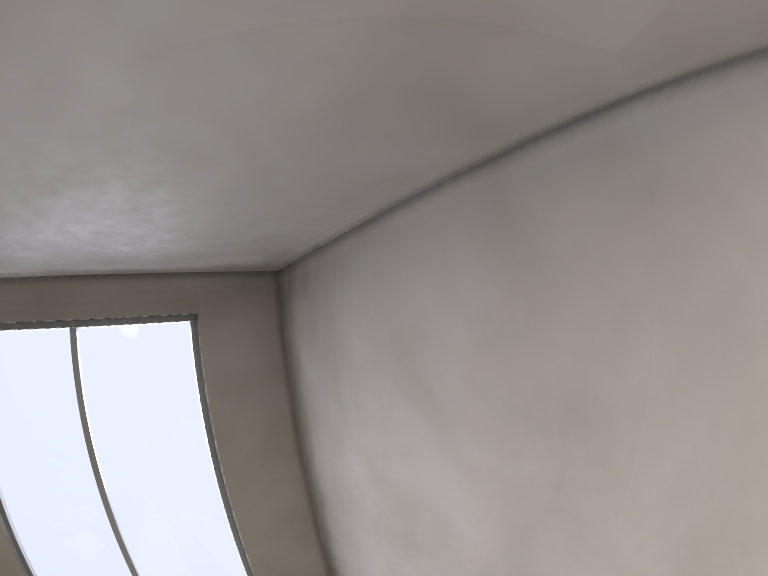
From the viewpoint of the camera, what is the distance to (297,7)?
26.5 centimetres

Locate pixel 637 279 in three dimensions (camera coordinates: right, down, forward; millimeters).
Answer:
(423, -14, 470)

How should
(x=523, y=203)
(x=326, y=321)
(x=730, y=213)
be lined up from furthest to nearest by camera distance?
1. (x=326, y=321)
2. (x=523, y=203)
3. (x=730, y=213)

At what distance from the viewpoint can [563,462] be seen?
566 mm

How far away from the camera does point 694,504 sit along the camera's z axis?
1.123ft

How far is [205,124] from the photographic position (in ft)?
1.41

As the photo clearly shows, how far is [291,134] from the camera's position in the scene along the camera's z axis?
51.4 cm

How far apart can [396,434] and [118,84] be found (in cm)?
103.1

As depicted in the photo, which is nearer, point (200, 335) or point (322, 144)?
point (322, 144)

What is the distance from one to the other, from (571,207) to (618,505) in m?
0.58

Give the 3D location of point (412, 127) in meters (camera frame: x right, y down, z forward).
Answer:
(0.049, -0.273, 0.545)

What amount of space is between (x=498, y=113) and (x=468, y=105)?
0.07 metres

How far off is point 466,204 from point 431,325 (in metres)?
0.30

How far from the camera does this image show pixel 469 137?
595mm

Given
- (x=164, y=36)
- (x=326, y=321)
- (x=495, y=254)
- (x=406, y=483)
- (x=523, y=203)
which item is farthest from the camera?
(x=326, y=321)

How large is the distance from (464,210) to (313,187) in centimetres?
34.4

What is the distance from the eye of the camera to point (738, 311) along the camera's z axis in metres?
0.33

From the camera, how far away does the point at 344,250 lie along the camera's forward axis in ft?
3.74

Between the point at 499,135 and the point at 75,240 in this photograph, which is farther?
the point at 75,240

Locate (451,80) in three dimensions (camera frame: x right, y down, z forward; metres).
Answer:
(0.095, -0.293, 0.423)

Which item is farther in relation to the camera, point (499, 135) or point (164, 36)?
point (499, 135)

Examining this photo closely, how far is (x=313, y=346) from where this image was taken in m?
1.34

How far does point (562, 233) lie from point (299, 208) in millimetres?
622
